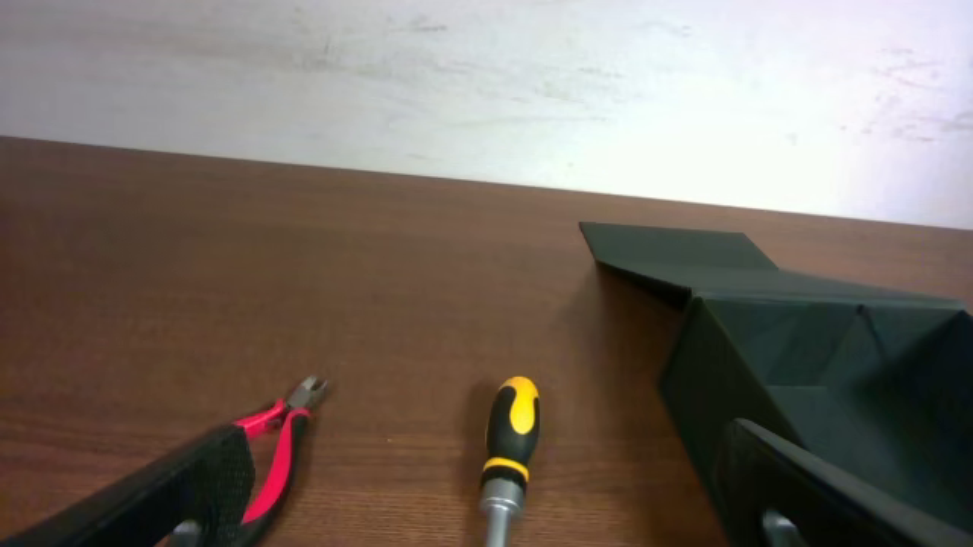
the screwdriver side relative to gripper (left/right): right
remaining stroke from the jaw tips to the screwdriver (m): 0.15
